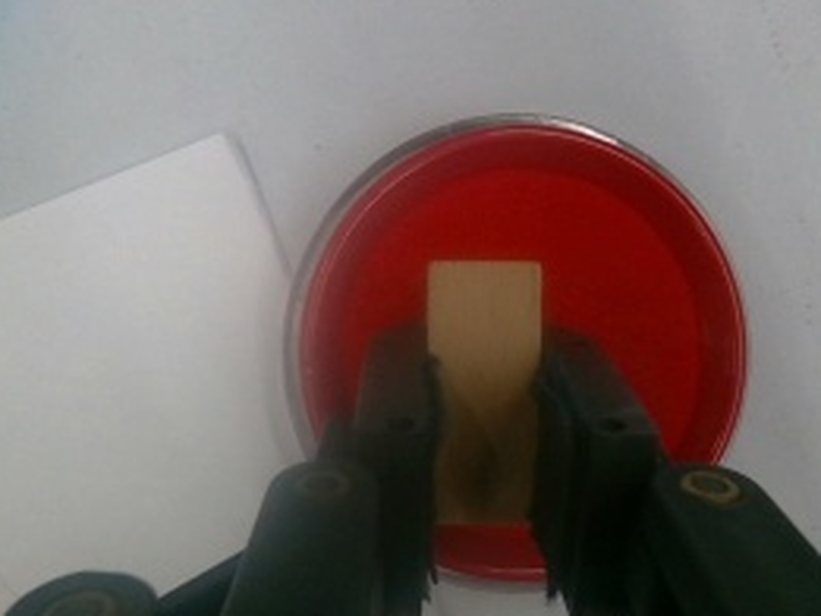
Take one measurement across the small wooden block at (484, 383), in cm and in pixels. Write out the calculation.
Physical span ≈ 3.5 cm
Opposite edges: (484, 262), (484, 520)
Span in the image = 520 - 262 = 258 px
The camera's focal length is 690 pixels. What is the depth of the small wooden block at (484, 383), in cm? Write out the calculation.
Depth = focal length * physical span / span in the image = 690 * 3.5 / 258 = 9.4 cm
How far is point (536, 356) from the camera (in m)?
0.09
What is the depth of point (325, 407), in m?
0.11
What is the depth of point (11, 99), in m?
0.12
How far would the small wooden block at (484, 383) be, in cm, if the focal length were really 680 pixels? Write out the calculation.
Depth = focal length * physical span / span in the image = 680 * 3.5 / 258 = 9.2 cm
